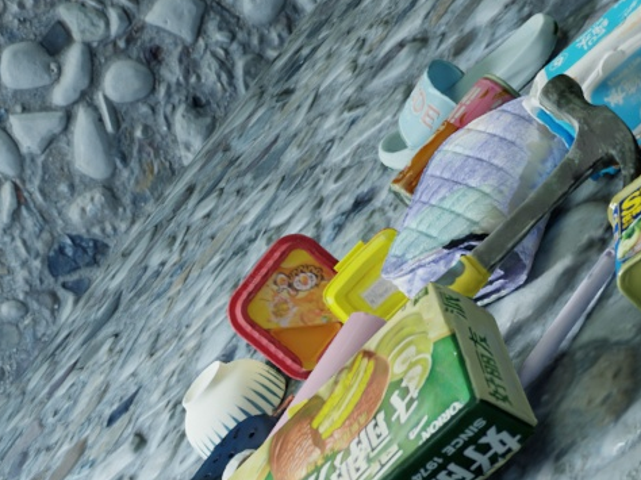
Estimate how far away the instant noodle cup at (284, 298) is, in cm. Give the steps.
Edges: (332, 255), (258, 351)
Actual span parallel to the image plane ≈ 11.9 cm
Span in the image = sqrt((332 - 258)^2 + (351 - 255)^2) = 121 px
Focal length ≈ 1240 px
Distance = focal length * actual span / span in the image = 1240 * 11.9 / 121 = 122.0 cm
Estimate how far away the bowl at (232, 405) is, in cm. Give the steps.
Edges: (187, 440), (285, 376)
Actual span parallel to the image plane ≈ 11.9 cm
Span in the image = sqrt((285 - 187)^2 + (440 - 376)^2) = 117 px
Distance = focal length * actual span / span in the image = 1240 * 11.9 / 117 = 126.1 cm
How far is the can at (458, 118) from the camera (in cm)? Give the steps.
Edges: (391, 188), (505, 81)
Actual span parallel to the image plane ≈ 15.4 cm
Span in the image = sqrt((505 - 391)^2 + (188 - 81)^2) = 156 px
Distance = focal length * actual span / span in the image = 1240 * 15.4 / 156 = 122.4 cm
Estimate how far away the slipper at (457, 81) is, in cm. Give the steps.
Edges: (378, 146), (555, 26)
Actual span parallel to the image plane ≈ 23.1 cm
Span in the image = sqrt((555 - 378)^2 + (146 - 26)^2) = 214 px
Distance = focal length * actual span / span in the image = 1240 * 23.1 / 214 = 133.9 cm
